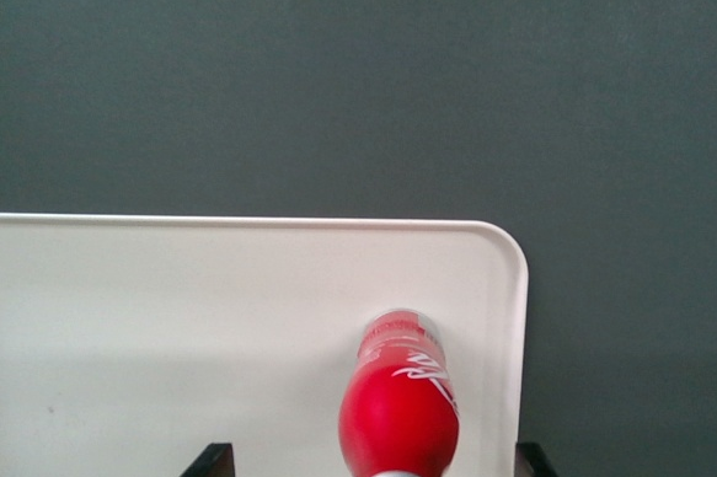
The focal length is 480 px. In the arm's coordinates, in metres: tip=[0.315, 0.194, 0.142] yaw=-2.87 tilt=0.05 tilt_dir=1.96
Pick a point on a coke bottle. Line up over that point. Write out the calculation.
Coke bottle: pixel (396, 437)
Where the gripper would land: (369, 451)
Gap right in the image ≈ 0.009 m
Gap up in the image ≈ 0.002 m
Image right, in the arm's axes = (cos(yaw), sin(yaw)) = (cos(-2.87), sin(-2.87)) = (-0.963, -0.268)
Image up, in the arm's axes = (-sin(yaw), cos(yaw)) = (0.268, -0.963)
Move = gap right × image right + gap up × image up = 0.009 × (-0.963, -0.268) + 0.002 × (0.268, -0.963) = (-0.008, -0.004) m
Goal = tip + move = (0.315, 0.194) + (-0.008, -0.004) = (0.307, 0.190) m
Distance to move = √((-0.008)² + (-0.004)²) = 0.009 m
Lined up to begin with (within 0.02 m)? 0.009 < 0.02, so yes
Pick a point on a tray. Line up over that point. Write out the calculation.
Tray: pixel (186, 349)
Where the gripper would land: (369, 451)
Gap right in the image ≈ -0.129 m
Gap up in the image ≈ -0.011 m (measured in the arm's xy plane; from this camera angle, the point appears above the landing spot)
Image right, in the arm's axes = (cos(yaw), sin(yaw)) = (cos(-2.87), sin(-2.87)) = (-0.963, -0.268)
Image up, in the arm's axes = (-sin(yaw), cos(yaw)) = (0.268, -0.963)
Move = gap right × image right + gap up × image up = -0.129 × (-0.963, -0.268) + (-0.011) × (0.268, -0.963) = (0.121, 0.045) m
Goal = tip + move = (0.315, 0.194) + (0.121, 0.045) = (0.436, 0.239) m
Distance to move = √(0.121² + 0.045²) = 0.129 m
Lined up to begin with (within 0.02 m)? 0.129 ≥ 0.02, so no
